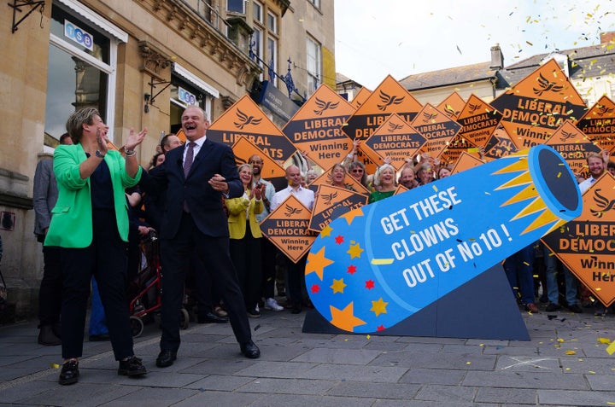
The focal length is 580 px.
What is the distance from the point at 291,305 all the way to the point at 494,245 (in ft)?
11.2

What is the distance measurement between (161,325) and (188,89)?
9.98 m

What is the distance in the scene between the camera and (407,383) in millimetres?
3604

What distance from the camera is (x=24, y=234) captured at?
7.75m

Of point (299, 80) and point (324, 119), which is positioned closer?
point (324, 119)

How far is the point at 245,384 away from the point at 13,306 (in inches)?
189

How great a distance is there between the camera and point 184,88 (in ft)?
44.3

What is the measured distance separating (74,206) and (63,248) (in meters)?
0.31

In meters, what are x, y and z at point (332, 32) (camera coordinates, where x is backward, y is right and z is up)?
(-25.44, 1.11, 7.53)

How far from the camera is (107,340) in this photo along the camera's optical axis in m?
5.74

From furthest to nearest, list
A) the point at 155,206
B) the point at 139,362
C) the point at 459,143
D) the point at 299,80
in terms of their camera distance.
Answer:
the point at 299,80 > the point at 459,143 > the point at 155,206 > the point at 139,362

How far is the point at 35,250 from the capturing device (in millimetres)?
7930

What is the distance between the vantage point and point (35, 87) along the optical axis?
27.7ft

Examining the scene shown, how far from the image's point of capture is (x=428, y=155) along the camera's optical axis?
360 inches

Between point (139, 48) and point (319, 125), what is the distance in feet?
14.8

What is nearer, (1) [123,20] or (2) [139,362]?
(2) [139,362]

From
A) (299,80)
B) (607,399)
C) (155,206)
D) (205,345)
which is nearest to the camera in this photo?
(607,399)

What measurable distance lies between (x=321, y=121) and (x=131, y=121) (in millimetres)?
4037

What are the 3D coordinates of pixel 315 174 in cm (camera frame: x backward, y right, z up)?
(-1022, 14, 51)

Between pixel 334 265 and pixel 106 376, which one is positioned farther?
pixel 334 265

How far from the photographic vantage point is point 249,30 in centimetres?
1661

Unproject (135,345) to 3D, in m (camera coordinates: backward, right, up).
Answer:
(-5.33, -1.59, -1.32)

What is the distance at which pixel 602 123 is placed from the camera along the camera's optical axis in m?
9.02
